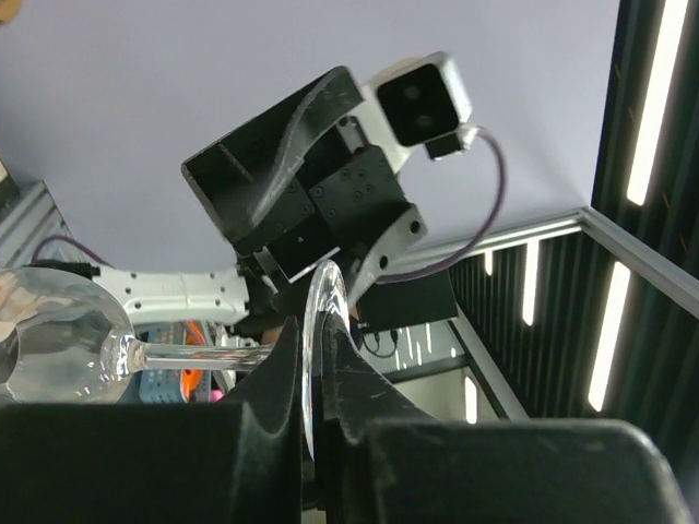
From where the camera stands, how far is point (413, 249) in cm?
91.2

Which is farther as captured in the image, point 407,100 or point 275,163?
point 407,100

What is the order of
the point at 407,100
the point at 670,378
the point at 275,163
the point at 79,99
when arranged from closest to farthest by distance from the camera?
the point at 275,163 < the point at 407,100 < the point at 79,99 < the point at 670,378

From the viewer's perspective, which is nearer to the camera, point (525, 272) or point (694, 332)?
point (694, 332)

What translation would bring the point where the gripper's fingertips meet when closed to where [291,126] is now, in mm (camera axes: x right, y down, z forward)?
(-17, -83, 71)

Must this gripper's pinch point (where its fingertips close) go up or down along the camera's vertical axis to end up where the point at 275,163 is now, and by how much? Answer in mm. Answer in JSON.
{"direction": "up", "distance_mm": 63}

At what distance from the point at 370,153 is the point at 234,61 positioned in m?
0.504

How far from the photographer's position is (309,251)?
0.279m

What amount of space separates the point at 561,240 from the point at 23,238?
316.6cm

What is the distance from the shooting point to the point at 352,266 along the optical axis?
0.804ft

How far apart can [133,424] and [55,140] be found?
2.668 ft

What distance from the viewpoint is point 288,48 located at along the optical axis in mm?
682

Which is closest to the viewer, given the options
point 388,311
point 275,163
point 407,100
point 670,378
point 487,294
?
point 275,163

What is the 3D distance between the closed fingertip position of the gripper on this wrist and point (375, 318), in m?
0.877

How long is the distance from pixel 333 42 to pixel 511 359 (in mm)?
3988

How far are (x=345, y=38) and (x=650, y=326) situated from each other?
8.196 ft

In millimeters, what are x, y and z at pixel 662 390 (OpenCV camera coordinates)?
(1631, 672, 2564)

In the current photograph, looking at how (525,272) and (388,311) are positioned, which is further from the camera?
(525,272)

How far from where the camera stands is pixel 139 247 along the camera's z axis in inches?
31.94

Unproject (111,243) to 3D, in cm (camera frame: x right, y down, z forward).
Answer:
(-41.7, -3.2, 79.9)

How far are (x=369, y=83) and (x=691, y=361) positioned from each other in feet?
8.621

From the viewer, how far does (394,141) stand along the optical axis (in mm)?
293

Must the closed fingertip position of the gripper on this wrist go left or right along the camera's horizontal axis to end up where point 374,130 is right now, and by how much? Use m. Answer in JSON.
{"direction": "right", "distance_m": 0.025}

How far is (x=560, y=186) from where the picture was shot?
89.2 cm

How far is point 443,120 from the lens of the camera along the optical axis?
0.275 m

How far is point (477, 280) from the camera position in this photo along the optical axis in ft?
14.630

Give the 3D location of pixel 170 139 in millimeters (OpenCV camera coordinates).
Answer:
(-281, -193, 722)
